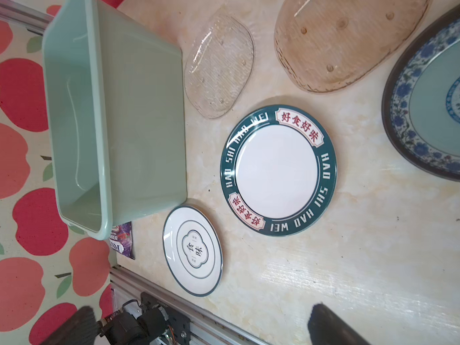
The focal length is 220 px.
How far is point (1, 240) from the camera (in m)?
0.59
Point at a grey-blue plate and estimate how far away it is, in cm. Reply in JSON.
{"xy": [449, 100], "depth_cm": 21.5}
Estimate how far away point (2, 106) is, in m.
0.59
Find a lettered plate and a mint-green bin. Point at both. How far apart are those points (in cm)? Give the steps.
Lettered plate: at (279, 171), depth ≈ 33.8 cm
Mint-green bin: at (112, 68), depth ≈ 33.2 cm
Gap in the image plane ≈ 28.8 cm
Depth gap = 33.8 − 33.2 = 0.6 cm
Straight-line distance = √(gap in the image plane² + depth gap²) = √(28.8² + 0.6²) = 28.8 cm
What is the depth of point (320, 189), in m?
0.29
